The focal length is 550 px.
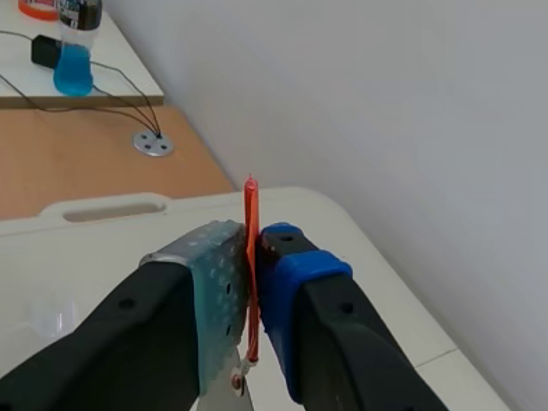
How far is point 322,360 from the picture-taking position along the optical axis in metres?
0.086

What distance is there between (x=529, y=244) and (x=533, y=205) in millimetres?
44

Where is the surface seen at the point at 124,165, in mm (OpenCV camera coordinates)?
(-257, -69, 966)

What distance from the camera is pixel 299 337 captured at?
0.338ft

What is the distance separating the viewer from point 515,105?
1.869 feet

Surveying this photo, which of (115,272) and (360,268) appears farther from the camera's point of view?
(360,268)

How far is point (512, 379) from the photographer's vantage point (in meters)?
0.616

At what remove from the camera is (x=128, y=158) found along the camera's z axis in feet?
3.228

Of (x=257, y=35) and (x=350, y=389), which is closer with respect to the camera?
(x=350, y=389)

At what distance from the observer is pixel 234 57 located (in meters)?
0.967

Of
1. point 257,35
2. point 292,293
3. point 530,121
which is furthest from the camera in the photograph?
point 257,35

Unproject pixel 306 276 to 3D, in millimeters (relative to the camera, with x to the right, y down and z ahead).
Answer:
(6, 13, 100)

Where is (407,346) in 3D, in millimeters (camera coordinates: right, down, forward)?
(142, 149, 564)

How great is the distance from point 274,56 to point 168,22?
0.360m

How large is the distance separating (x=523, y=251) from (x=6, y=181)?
0.734 metres

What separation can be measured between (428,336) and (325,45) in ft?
1.421

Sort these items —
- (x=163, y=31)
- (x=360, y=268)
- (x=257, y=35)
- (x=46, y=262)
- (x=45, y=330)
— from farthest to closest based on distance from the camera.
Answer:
(x=163, y=31), (x=257, y=35), (x=360, y=268), (x=46, y=262), (x=45, y=330)

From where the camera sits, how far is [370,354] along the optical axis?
0.075 m

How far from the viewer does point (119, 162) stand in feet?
3.168

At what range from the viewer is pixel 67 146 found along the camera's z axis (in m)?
0.953

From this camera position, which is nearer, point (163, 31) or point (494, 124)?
point (494, 124)

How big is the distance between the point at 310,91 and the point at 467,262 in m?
0.349

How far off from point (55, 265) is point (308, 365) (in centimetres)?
45.2
